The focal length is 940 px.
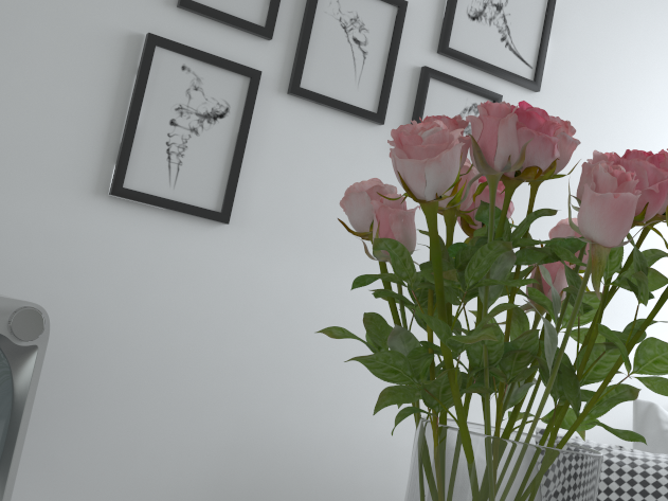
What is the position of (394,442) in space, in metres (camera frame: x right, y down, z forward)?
(0.13, 0.40, 1.99)

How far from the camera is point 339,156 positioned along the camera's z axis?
193 centimetres

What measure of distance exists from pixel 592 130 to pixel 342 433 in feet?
3.16

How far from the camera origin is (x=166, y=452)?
1.75m

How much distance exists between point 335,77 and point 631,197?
1291 mm

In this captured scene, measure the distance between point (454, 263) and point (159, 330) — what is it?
1.04 metres

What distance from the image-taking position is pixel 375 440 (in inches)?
77.6

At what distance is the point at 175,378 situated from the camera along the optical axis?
1.76 meters

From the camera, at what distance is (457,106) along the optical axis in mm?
2058

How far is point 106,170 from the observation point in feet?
5.56

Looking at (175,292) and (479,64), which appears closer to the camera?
(175,292)

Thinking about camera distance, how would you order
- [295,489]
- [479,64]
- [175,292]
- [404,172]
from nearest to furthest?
[404,172] → [175,292] → [295,489] → [479,64]

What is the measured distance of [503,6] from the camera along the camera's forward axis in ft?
6.95

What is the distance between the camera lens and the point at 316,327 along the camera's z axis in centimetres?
190

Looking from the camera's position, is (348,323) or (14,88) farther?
(348,323)

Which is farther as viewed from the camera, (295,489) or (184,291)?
(295,489)

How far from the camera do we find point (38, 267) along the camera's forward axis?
64.5 inches

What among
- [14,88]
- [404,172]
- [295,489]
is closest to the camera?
[404,172]

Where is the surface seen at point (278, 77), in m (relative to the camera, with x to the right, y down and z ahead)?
(-0.11, -0.34, 1.86)

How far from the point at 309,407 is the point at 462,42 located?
859 mm

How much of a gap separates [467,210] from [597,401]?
255 millimetres

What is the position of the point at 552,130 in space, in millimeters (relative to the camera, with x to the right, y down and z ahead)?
(185, -101, 788)

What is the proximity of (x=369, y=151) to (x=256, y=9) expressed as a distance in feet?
1.23
